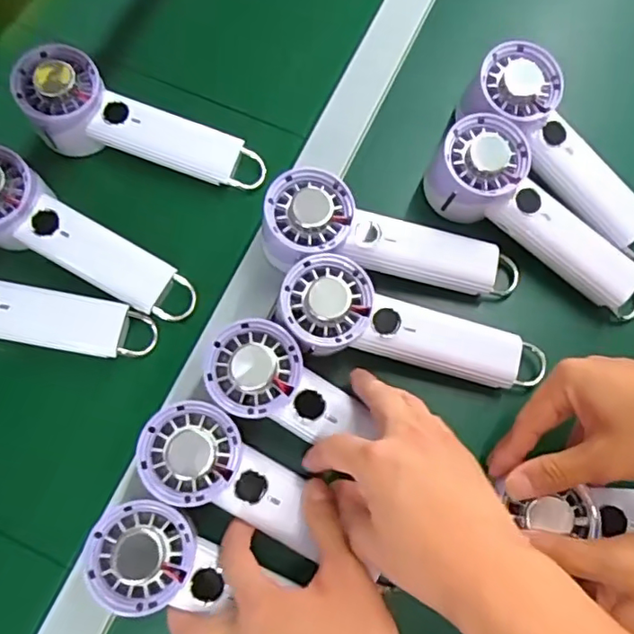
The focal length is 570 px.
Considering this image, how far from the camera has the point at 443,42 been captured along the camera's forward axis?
2.265 feet

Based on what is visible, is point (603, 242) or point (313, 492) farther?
point (603, 242)

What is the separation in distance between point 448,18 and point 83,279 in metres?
0.519

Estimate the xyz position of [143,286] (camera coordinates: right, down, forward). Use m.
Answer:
(-0.132, -0.024, 0.437)

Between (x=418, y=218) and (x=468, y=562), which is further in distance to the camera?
(x=418, y=218)

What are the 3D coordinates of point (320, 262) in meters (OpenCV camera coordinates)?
(0.002, -0.037, 0.391)

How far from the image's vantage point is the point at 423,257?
0.423 m

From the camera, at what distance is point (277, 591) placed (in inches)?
12.91

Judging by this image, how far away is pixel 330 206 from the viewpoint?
402mm

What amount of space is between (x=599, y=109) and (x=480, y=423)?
19.33 inches

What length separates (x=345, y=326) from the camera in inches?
15.42

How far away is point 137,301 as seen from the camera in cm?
43.7

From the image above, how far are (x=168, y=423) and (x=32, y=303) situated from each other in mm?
148

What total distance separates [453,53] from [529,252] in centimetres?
38.0

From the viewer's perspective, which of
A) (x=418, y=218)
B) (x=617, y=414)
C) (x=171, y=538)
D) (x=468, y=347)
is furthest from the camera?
(x=418, y=218)

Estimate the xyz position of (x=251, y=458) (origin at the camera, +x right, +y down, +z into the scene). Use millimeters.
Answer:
(-43, 94, 383)

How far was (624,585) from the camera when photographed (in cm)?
30.9

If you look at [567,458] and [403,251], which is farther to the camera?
[403,251]

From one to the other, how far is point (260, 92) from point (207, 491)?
0.925 m

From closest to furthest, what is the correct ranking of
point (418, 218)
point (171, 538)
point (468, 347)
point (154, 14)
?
1. point (171, 538)
2. point (468, 347)
3. point (418, 218)
4. point (154, 14)

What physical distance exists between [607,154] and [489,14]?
24.4 cm

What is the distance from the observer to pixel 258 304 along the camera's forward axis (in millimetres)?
457

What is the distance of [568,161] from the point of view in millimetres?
434
